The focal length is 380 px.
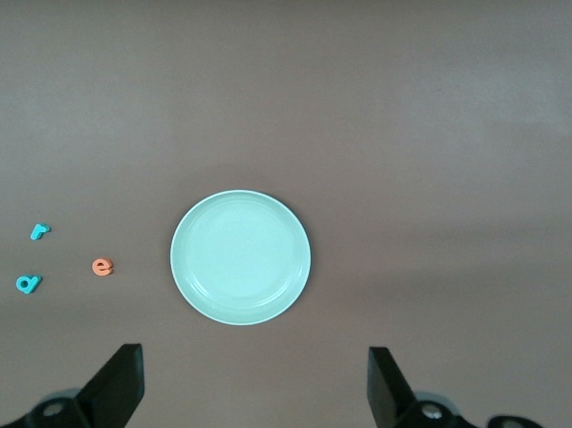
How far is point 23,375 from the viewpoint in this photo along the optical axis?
58.7 cm

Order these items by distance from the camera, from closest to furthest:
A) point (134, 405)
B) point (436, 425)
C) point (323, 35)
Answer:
point (436, 425), point (134, 405), point (323, 35)

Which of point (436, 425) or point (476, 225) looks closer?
point (436, 425)

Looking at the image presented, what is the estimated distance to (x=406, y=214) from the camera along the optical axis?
561 millimetres

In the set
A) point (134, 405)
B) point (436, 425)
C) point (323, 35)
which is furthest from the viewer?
point (323, 35)

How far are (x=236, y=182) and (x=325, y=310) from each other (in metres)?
0.235

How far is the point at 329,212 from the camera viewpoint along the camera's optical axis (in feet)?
1.835

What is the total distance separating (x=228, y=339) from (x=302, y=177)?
10.72 inches

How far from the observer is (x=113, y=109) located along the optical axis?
20.89 inches

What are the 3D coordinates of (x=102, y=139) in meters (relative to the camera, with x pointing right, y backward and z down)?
(-0.259, -0.537, -0.105)

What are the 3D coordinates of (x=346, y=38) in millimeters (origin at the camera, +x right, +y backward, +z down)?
(83, -524, -242)

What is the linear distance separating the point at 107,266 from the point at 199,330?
167 millimetres

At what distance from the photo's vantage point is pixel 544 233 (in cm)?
57.0

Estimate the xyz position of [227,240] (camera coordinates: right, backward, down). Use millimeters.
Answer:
(-86, -559, 39)

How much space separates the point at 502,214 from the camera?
22.23 inches

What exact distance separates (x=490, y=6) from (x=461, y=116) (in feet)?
0.493

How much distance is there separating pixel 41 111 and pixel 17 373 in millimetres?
403

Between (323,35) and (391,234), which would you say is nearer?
(323,35)

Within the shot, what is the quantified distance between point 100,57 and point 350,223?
41.9 centimetres

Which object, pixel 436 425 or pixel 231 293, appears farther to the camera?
pixel 231 293

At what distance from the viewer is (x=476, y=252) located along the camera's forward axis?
22.52 inches

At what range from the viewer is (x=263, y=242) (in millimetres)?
561

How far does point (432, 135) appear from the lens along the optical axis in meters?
0.546
